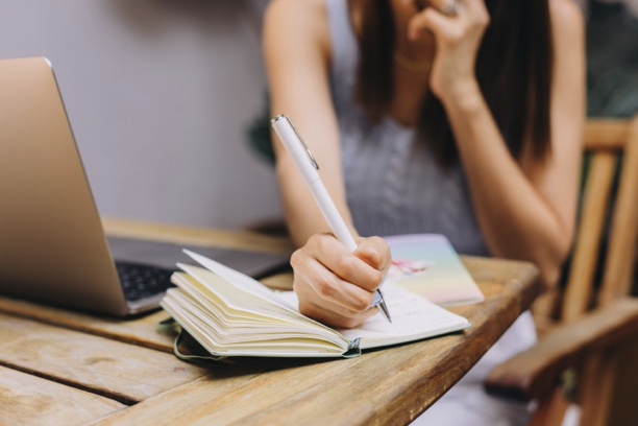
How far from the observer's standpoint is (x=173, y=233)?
40.6 inches

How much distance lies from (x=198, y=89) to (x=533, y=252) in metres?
1.59

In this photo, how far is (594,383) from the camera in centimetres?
97

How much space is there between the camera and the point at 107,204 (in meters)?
1.88

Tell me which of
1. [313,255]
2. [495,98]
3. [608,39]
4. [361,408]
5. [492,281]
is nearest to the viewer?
[361,408]

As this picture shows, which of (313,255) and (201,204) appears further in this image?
(201,204)

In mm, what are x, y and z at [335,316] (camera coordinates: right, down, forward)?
(13, 81, 469)

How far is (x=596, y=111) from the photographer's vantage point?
5.75 ft

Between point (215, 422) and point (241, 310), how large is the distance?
0.10 metres

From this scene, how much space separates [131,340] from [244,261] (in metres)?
0.26

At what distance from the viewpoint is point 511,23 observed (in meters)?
1.04

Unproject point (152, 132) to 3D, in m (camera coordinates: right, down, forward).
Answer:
(-0.56, -0.27, 2.03)

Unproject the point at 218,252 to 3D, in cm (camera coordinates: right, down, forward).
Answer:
(-14, 5, 84)

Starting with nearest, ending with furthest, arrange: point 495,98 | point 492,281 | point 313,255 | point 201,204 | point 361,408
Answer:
point 361,408
point 313,255
point 492,281
point 495,98
point 201,204

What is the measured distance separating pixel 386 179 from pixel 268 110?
1073 mm

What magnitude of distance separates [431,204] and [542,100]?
0.85 ft

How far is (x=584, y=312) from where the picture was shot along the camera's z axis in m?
1.21

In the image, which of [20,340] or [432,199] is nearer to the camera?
[20,340]

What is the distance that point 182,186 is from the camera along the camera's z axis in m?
2.18

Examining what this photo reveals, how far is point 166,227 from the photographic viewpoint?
3.58ft

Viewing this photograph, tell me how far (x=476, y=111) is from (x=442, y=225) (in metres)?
0.24

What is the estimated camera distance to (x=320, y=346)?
1.44 feet

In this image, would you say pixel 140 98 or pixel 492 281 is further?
pixel 140 98
